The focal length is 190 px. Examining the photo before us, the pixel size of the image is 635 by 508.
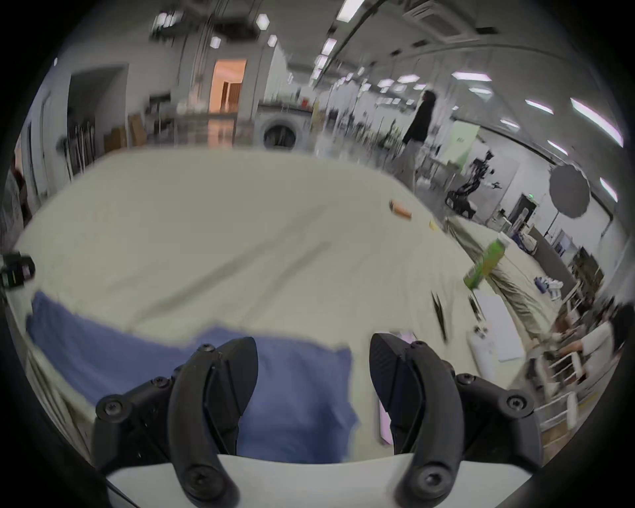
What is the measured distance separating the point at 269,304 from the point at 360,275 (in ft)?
0.583

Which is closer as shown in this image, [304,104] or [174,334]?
[174,334]

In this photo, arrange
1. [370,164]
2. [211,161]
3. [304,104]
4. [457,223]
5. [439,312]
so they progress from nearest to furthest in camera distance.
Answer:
[439,312] < [211,161] < [457,223] < [304,104] < [370,164]

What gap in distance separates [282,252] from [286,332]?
0.527 ft

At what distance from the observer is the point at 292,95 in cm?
522.6

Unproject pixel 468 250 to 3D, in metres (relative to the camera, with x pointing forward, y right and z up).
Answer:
(1.077, 1.093, 0.029)

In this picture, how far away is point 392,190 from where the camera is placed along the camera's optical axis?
823 mm

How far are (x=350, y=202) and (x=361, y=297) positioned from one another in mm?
359

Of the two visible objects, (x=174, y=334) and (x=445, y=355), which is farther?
(x=445, y=355)

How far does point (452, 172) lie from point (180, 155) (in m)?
5.231

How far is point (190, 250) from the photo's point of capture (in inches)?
11.91

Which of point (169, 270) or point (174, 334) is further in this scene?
point (169, 270)

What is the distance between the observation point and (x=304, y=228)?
16.60 inches

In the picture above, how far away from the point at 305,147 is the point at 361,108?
6053mm

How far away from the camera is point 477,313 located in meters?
0.343

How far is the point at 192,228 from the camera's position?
1.130 feet

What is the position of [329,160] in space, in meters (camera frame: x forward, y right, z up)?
(0.939, 0.062, 0.510)

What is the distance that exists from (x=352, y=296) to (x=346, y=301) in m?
0.016

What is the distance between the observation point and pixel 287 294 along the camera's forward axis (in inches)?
11.43

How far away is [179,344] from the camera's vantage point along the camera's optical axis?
7.42 inches

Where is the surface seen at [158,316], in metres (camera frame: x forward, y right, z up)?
(0.203, -0.235, -0.091)

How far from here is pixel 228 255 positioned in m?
0.318

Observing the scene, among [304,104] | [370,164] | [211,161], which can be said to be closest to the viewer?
[211,161]
